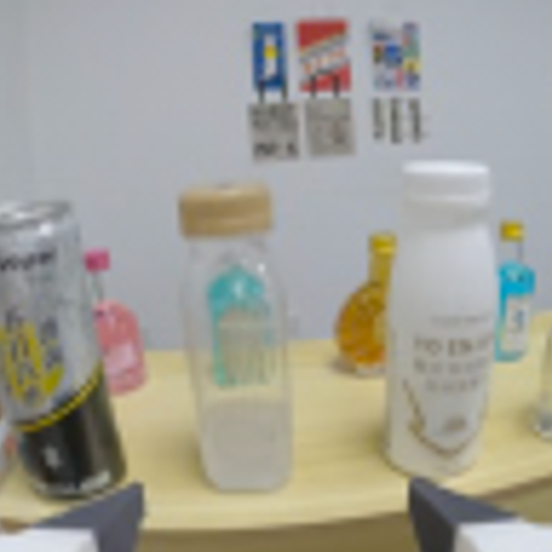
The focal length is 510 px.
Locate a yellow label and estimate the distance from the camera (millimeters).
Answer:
(43, 347), 193 millimeters

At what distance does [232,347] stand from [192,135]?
6.131ft

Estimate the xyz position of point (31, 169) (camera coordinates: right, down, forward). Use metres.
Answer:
(-1.031, -0.441, 1.913)

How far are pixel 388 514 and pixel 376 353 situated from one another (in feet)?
0.442

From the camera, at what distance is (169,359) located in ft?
1.240

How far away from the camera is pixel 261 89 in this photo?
1.906 m

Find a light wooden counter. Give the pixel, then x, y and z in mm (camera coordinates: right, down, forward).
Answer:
(313, 480), at (19, 103, 237)

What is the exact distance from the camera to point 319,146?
6.505 feet

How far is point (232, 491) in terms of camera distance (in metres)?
0.230

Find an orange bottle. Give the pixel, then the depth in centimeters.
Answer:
(370, 307), 32.6 centimeters

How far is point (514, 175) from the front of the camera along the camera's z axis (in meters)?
2.059

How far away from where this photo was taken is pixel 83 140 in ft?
6.300

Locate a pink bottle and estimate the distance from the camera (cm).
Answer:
(117, 324), 32.3 cm

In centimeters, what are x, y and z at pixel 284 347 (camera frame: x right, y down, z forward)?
(0.4, 3.1, 21.2)

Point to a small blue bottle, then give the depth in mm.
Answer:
[514,296], 320 mm

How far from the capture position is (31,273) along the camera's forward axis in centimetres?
18.4

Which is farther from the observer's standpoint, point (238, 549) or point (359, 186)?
point (359, 186)

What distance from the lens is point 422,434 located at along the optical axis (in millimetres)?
221

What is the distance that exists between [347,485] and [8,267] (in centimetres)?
18.4

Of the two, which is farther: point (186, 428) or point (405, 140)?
point (405, 140)

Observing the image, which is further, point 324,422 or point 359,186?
point 359,186

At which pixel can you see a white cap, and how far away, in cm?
[445,181], 19.2 cm

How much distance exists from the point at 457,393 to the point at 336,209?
6.183 ft
